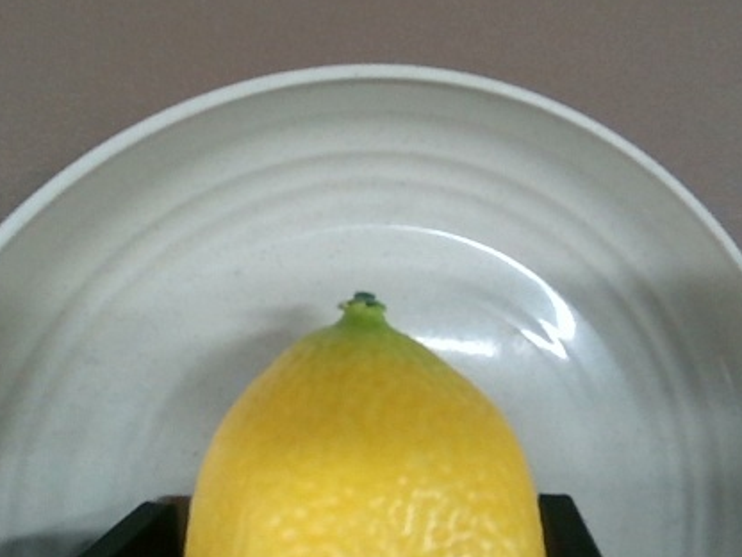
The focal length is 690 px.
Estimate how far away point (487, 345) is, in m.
0.158
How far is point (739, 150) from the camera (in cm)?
18.9
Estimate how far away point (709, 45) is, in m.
0.189
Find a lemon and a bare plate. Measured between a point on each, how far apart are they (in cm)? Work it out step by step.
Lemon: pixel (364, 550), depth ≈ 9.4 cm
Bare plate: pixel (59, 393), depth ≈ 13.3 cm
Difference across the image ≈ 6.3 cm
Depth difference = 13.3 - 9.4 = 3.9 cm
Total distance = √(difference across the image² + depth difference²) = √(6.3² + 3.9²) = 7.4 cm
